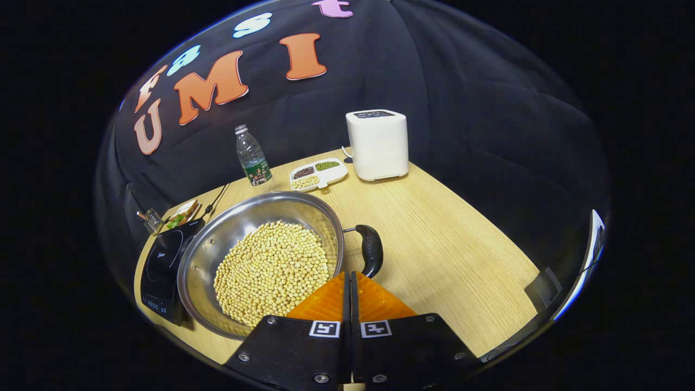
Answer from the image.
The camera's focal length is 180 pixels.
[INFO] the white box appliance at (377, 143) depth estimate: 344 mm.
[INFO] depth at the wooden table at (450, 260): 201 mm.
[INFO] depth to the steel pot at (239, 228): 295 mm.
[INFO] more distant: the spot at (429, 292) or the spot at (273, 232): The spot at (273, 232).
